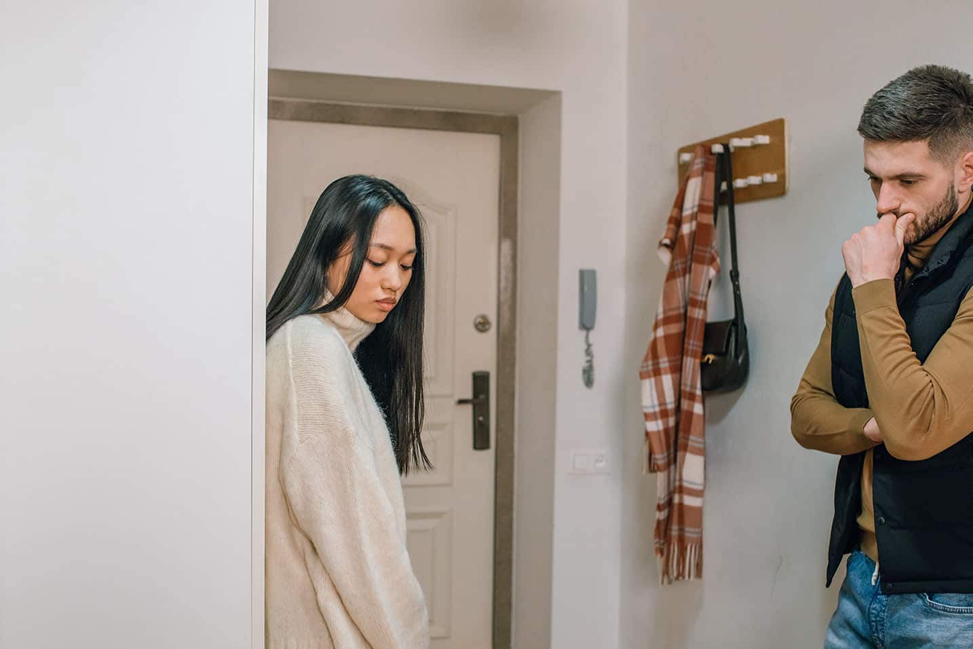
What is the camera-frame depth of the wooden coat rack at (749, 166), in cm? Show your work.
Edges: (676, 160), (787, 160)
Actual size across the line of sight ≈ 27.5 cm
Size in the image = 787 − 676 = 111 px
Focal length ≈ 1010 px
Distance from the camera = focal length × actual size ÷ size in the image = 1010 × 27.5 ÷ 111 = 250.2 cm
